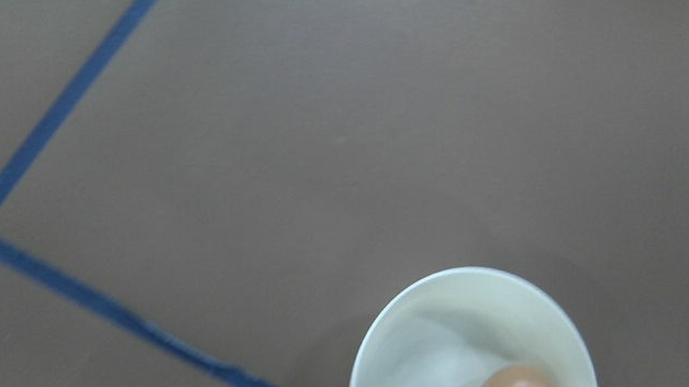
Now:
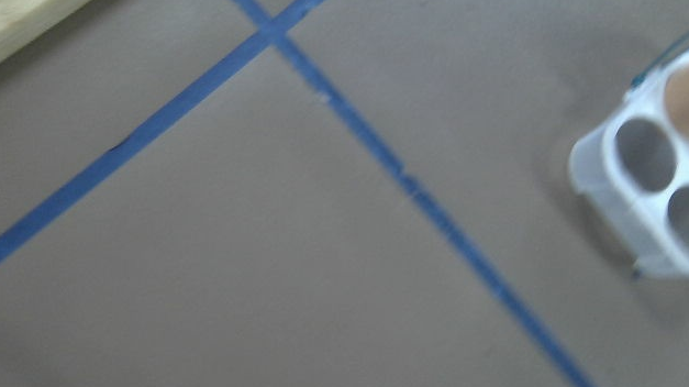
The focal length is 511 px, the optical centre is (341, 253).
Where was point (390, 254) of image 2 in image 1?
out of view
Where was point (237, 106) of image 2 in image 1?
out of view
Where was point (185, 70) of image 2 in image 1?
out of view
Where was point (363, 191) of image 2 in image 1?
out of view
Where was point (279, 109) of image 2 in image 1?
out of view
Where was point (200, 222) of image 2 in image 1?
out of view
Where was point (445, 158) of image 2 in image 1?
out of view
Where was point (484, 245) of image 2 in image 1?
out of view
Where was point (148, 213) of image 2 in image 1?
out of view
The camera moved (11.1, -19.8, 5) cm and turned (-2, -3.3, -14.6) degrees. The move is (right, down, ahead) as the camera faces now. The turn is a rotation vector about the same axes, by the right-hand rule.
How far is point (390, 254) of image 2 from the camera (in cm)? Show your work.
Same point in image 1: out of view, so can't triangulate
Depth ~ 26.7 cm
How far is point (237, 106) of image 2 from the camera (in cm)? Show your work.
Same point in image 1: out of view, so can't triangulate
Depth ~ 25.9 cm
